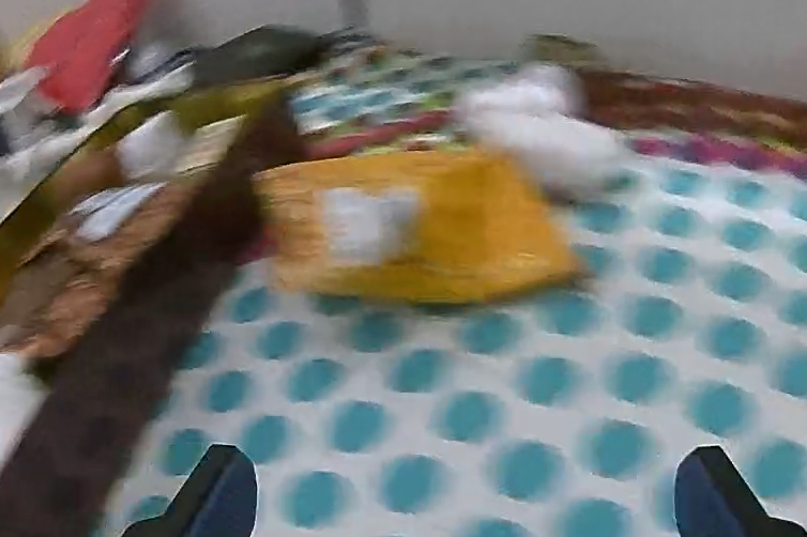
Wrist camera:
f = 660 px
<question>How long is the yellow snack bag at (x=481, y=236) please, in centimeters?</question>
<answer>11.5 cm</answer>
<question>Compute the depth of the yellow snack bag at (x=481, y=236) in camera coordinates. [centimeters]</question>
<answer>27.6 cm</answer>
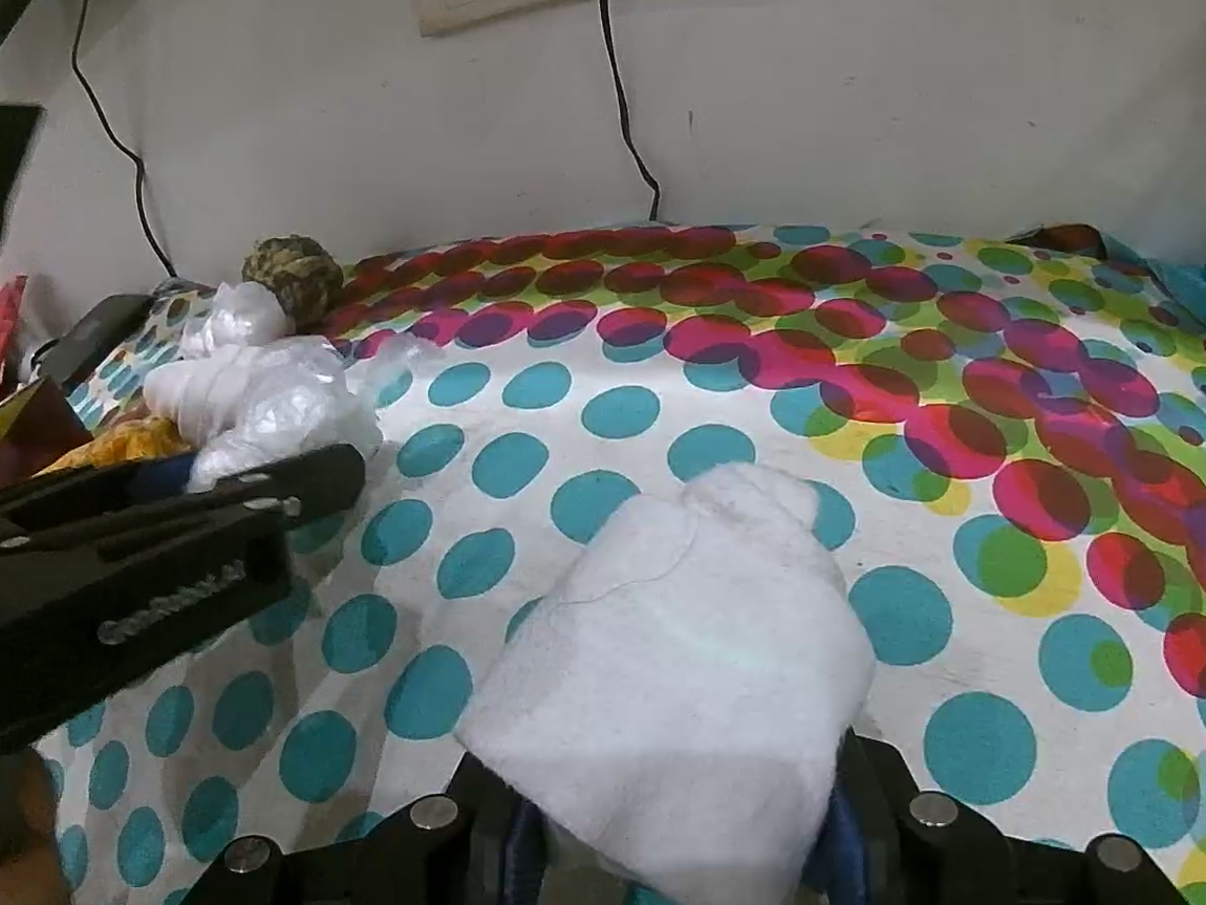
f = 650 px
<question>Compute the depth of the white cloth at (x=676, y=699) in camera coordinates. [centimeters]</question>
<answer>8.1 cm</answer>
